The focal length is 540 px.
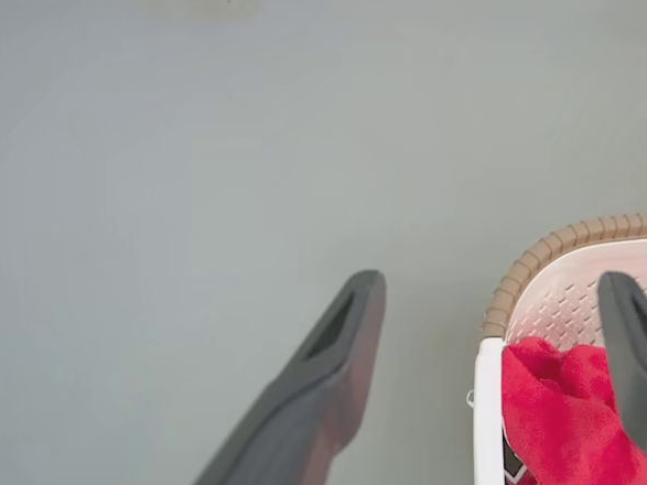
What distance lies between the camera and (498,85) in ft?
1.456

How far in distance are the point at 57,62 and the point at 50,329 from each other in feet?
0.733

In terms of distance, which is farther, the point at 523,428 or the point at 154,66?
the point at 154,66

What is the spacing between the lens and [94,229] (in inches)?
16.30

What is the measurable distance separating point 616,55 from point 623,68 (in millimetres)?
16

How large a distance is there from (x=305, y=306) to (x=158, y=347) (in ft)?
0.303

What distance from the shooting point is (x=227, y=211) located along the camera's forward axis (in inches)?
16.18

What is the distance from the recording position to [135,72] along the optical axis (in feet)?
1.563

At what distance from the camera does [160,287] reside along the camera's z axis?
1.278 ft

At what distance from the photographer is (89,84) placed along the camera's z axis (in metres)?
0.474

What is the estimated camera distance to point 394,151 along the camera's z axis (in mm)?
422

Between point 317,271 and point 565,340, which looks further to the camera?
point 317,271

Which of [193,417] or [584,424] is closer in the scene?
[584,424]

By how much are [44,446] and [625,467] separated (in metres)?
0.321

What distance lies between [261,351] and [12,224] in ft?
0.635

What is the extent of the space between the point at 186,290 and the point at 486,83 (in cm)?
28.7

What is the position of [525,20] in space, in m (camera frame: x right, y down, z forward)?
(0.183, -0.209, 0.475)

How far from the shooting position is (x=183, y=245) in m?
0.402

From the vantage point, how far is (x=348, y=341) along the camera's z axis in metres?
0.088

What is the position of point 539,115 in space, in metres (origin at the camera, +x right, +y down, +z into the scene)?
(0.178, -0.109, 0.427)

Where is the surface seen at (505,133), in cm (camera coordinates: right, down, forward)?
(14.5, -9.0, 42.0)
